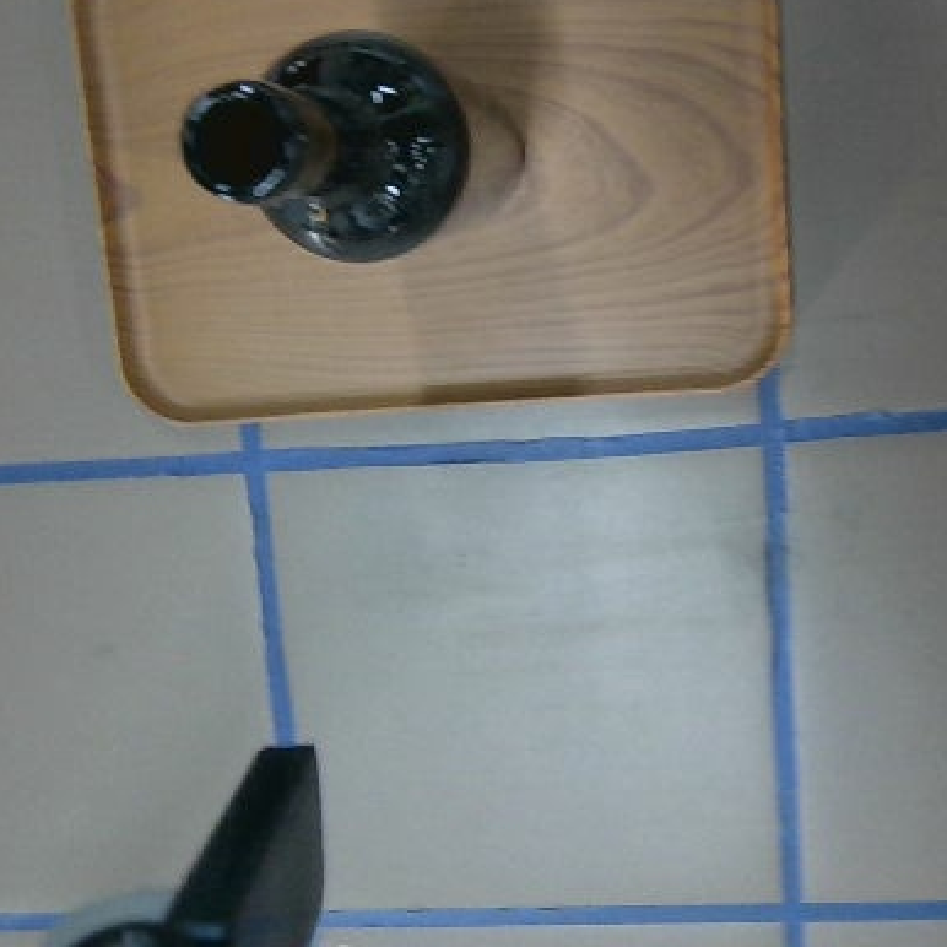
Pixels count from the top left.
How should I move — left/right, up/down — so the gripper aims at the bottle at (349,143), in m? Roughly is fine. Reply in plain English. Move 0.08 metres left and 0.10 metres up.
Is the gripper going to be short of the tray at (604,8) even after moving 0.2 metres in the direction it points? yes
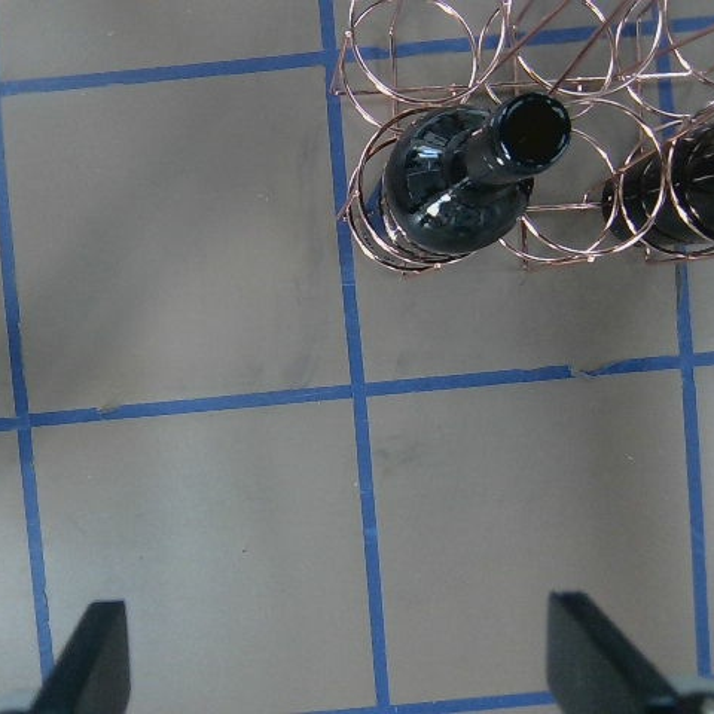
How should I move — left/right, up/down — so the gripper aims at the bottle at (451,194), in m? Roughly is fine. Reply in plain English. Move 0.06 metres right and 0.12 metres up.
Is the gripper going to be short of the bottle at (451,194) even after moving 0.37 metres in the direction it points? no
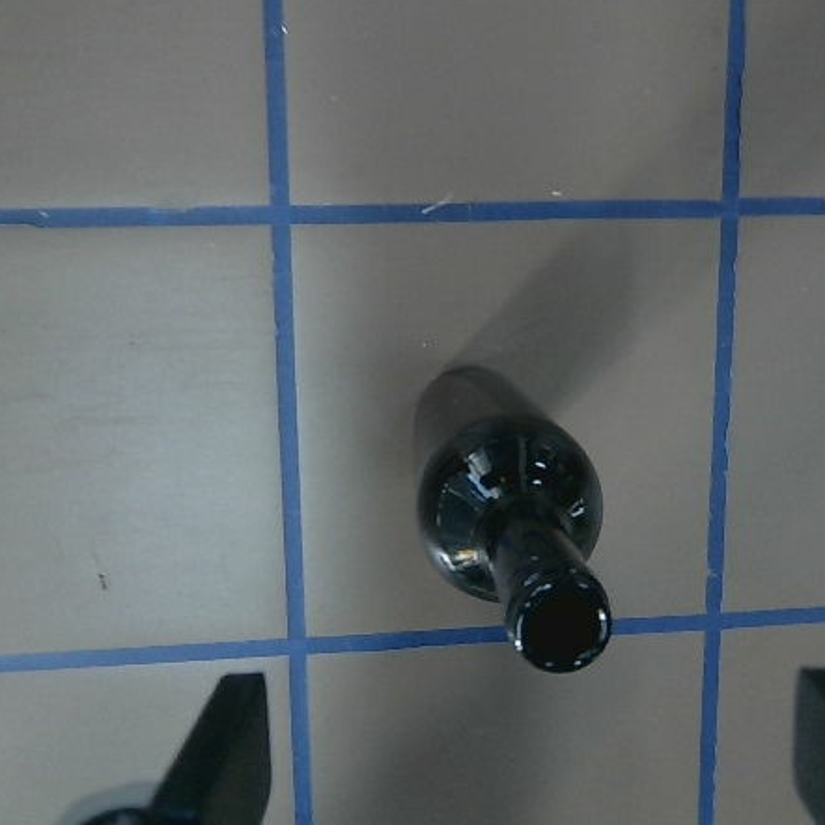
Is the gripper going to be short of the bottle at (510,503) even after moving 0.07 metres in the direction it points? yes
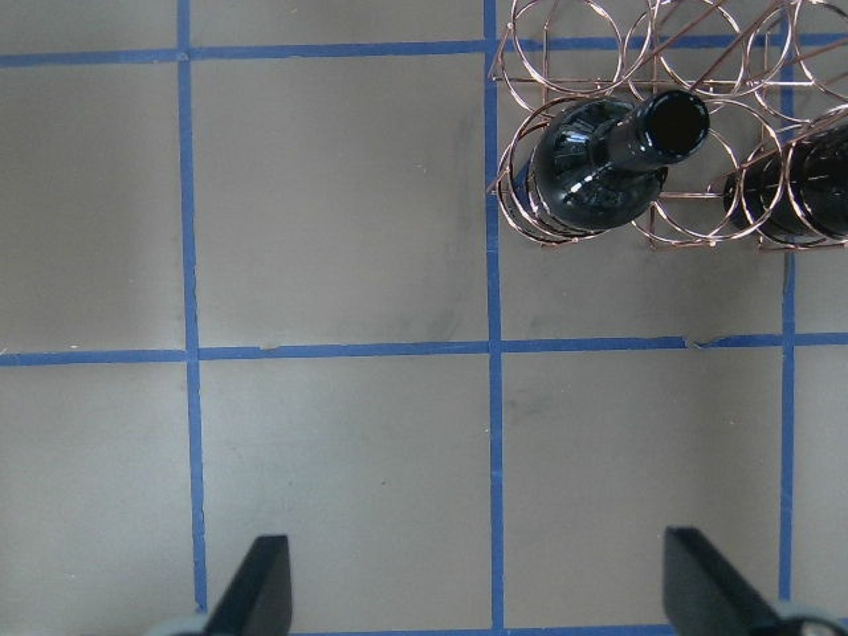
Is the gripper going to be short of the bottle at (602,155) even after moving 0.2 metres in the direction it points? no
